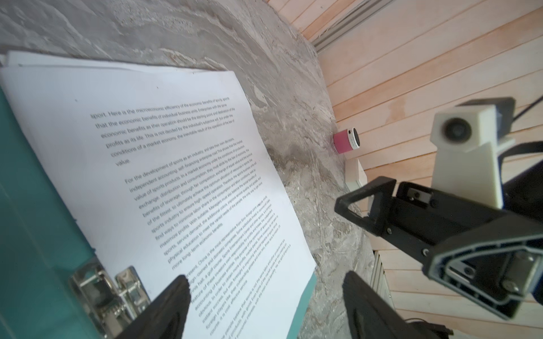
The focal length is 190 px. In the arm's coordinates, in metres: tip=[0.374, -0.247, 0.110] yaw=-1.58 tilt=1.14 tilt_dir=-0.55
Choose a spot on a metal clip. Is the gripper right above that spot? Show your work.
Metal clip: pixel (112, 305)
Where the gripper would land: (175, 279)
Error right in the picture ≈ -0.038 m
Error up in the picture ≈ -0.012 m
Picture right, in the arm's axes = (cos(yaw), sin(yaw)) = (cos(-1.58), sin(-1.58)) = (-0.009, -1.000)
Picture up, in the arm's axes = (-sin(yaw), cos(yaw)) = (1.000, -0.009)
Move = error right · picture right + error up · picture up = -0.038 · (-0.009, -1.000) + (-0.012) · (1.000, -0.009) = (-0.012, 0.038) m
Goal = tip + move = (0.374, -0.247) + (-0.012, 0.038) = (0.362, -0.209) m
Distance to move = √((-0.012)² + 0.038²) = 0.040 m
Lined up (within 0.02 m)? 0.040 ≥ 0.02, so no
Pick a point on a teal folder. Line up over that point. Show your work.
Teal folder: pixel (44, 245)
Where the gripper would land: (175, 279)
Error right in the picture ≈ -0.077 m
Error up in the picture ≈ 0.019 m
Picture right, in the arm's axes = (cos(yaw), sin(yaw)) = (cos(-1.58), sin(-1.58)) = (-0.009, -1.000)
Picture up, in the arm's axes = (-sin(yaw), cos(yaw)) = (1.000, -0.009)
Move = error right · picture right + error up · picture up = -0.077 · (-0.009, -1.000) + 0.019 · (1.000, -0.009) = (0.020, 0.077) m
Goal = tip + move = (0.374, -0.247) + (0.020, 0.077) = (0.394, -0.170) m
Distance to move = √(0.020² + 0.077²) = 0.080 m
Lined up before the move (within 0.02 m)? 0.080 ≥ 0.02, so no
